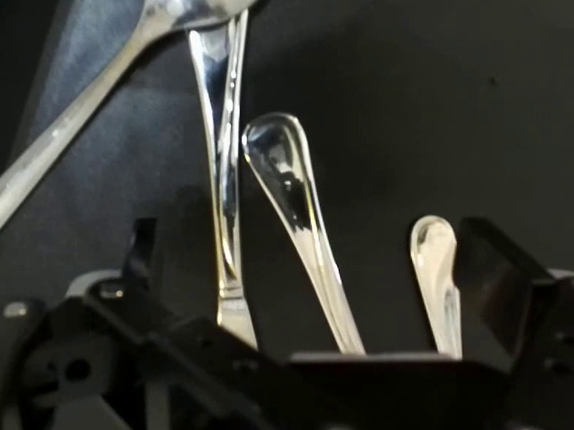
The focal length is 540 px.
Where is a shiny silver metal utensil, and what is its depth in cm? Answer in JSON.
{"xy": [275, 135], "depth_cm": 20.3}
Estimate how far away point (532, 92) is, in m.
0.20
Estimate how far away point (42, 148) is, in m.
0.20
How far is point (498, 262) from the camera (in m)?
0.14
